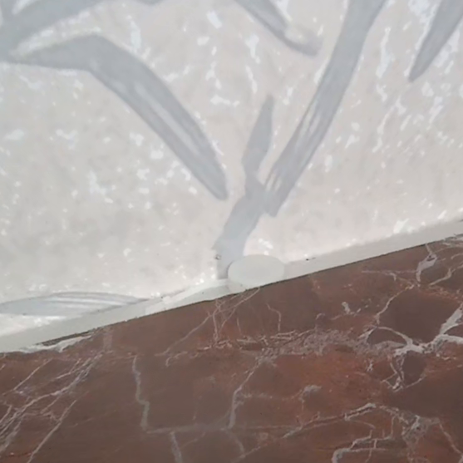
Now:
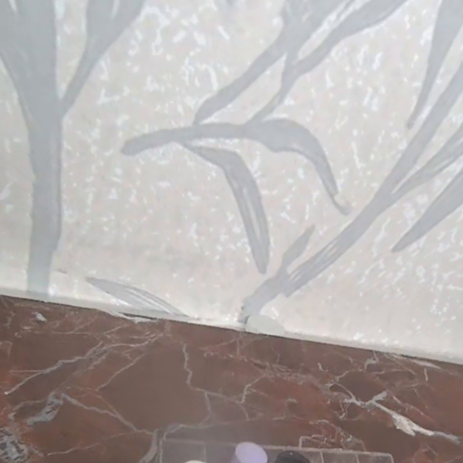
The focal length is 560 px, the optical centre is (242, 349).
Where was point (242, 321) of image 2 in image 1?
[222, 276]
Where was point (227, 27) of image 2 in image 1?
out of view
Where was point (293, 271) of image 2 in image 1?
[268, 176]
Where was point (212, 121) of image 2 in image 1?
[31, 0]
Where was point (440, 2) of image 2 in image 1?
out of view
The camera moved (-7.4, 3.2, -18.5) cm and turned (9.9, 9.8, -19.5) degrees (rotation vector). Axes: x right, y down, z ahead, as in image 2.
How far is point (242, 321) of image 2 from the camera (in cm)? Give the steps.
Same point in image 1: (222, 276)
Lens distortion: small
With the camera's turn undone = (222, 276) rotated by (-9.9, -9.8, 19.5) degrees = (136, 352)
Parallax in x = 136 - 242 = -106 px
Pixels from centre = 136 - 242 = -106 px
Depth = (focal length · move right - pixels from centre · move ahead) / parallax = (560 · (-7.4) - (-106) · (-18.5)) / (-106) = (-4144 - 1961) / (-106) = -6105 / (-106) = 57.6 cm
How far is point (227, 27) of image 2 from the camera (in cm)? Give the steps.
Same point in image 1: out of view, so can't triangulate
Estimated depth ≈ 42.9 cm
